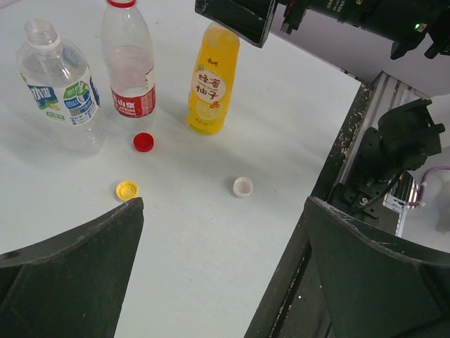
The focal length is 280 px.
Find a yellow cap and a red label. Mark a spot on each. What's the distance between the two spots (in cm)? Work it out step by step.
Yellow cap: pixel (127, 189), depth ≈ 41.2 cm
Red label: pixel (135, 105), depth ≈ 40.5 cm
Gap in the image plane ≈ 12.5 cm
Depth gap = 41.2 − 40.5 = 0.7 cm
Straight-line distance = √(gap in the image plane² + depth gap²) = √(12.5² + 0.7²) = 12.5 cm
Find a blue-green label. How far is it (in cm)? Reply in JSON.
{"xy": [60, 92], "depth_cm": 31.2}
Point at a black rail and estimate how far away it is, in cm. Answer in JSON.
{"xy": [335, 176], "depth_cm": 50.6}
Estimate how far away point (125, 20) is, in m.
0.31
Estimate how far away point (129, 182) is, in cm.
41.3
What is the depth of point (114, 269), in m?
0.11
